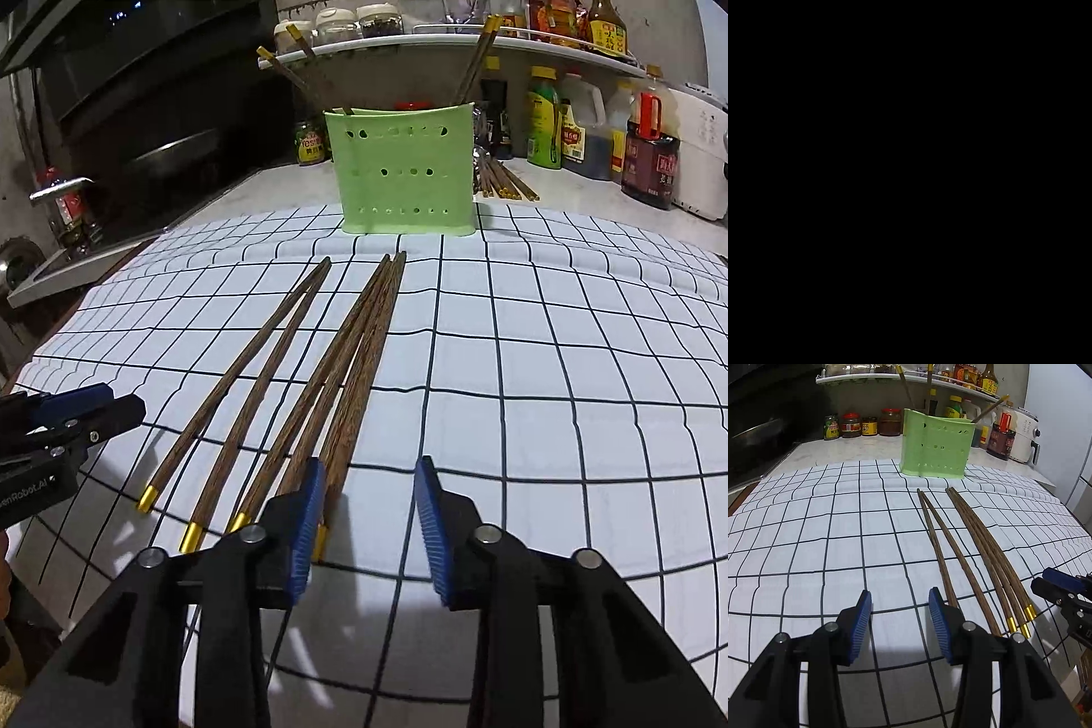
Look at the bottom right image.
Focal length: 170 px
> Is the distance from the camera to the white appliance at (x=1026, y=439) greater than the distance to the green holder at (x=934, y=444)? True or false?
true
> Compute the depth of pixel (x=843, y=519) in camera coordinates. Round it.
around 21cm
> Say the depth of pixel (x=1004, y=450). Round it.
around 59cm
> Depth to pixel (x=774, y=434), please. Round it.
around 36cm
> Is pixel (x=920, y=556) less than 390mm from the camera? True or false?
true
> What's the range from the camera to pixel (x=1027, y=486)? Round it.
around 43cm
